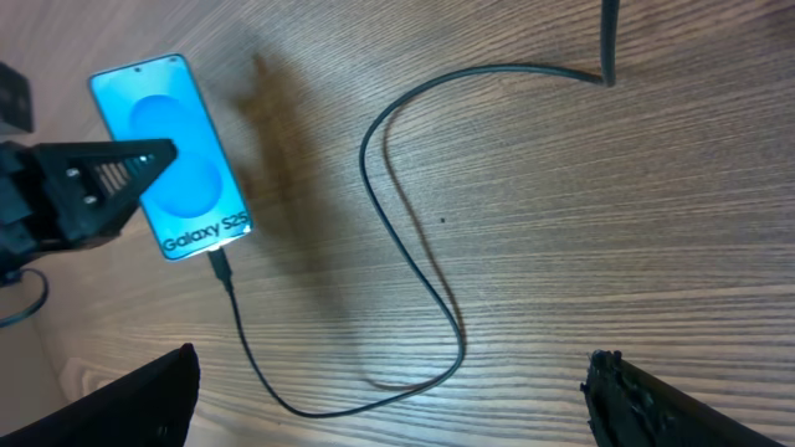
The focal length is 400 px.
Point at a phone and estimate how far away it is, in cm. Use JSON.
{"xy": [147, 97], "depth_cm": 29.0}
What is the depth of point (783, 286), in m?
0.19
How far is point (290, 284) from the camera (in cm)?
36.7
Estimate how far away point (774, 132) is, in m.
0.18
